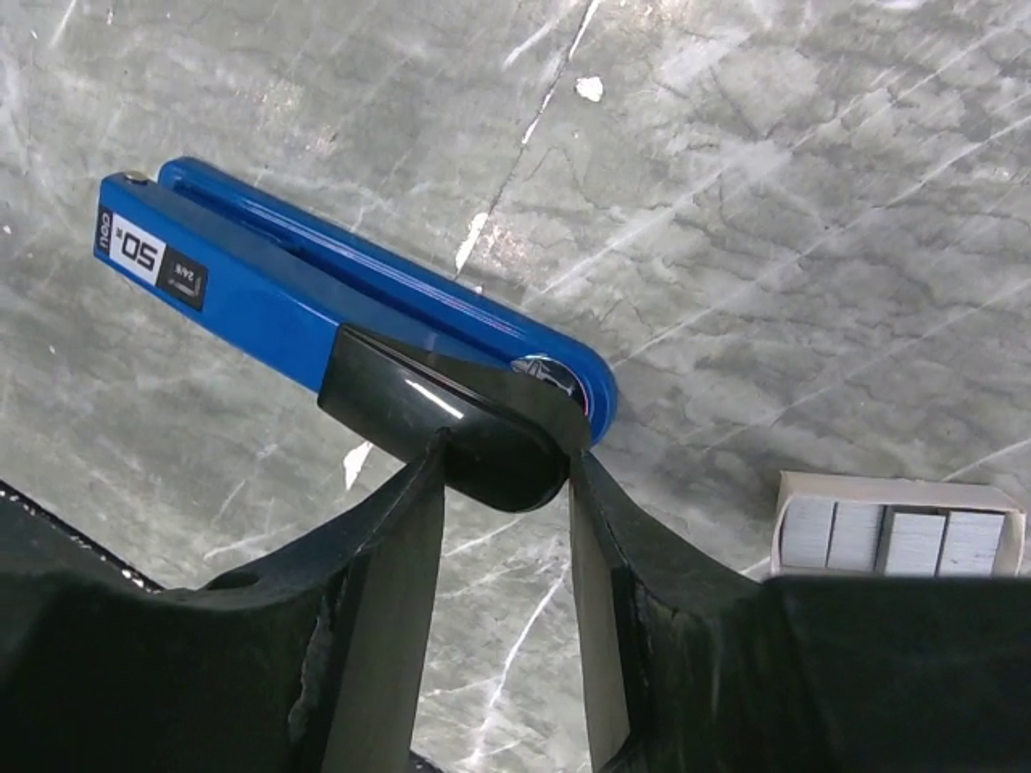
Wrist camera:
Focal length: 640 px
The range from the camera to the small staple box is 171 millimetres.
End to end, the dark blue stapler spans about 141 millimetres.
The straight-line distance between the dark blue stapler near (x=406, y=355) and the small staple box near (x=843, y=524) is 124 millimetres.
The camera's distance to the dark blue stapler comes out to 148 millimetres.
